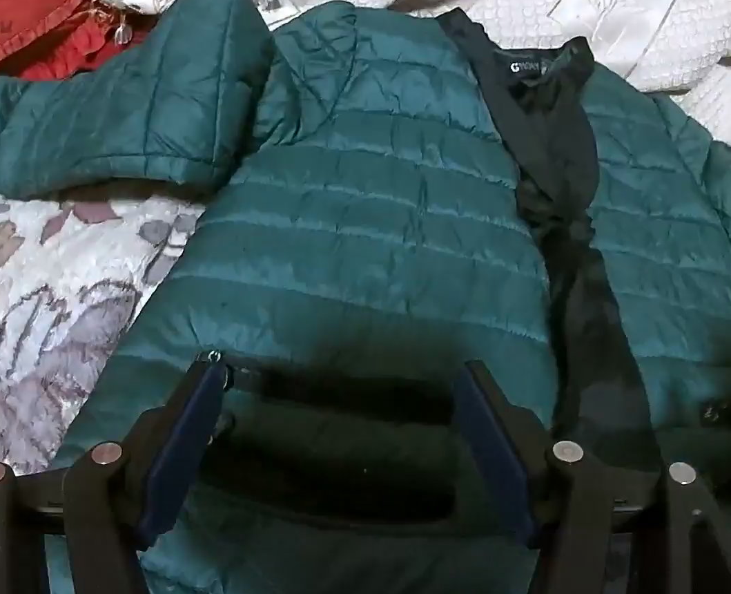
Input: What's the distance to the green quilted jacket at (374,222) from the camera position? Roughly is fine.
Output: I'd estimate 0.25 metres.
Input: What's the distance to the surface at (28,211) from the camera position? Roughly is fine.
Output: I'd estimate 0.28 metres.
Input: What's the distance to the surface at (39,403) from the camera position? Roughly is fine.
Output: I'd estimate 0.16 metres.
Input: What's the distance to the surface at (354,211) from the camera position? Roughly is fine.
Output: I'd estimate 0.25 metres.
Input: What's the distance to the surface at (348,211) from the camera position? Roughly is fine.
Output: I'd estimate 0.25 metres.
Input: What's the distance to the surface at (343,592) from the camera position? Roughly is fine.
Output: I'd estimate 0.12 metres.
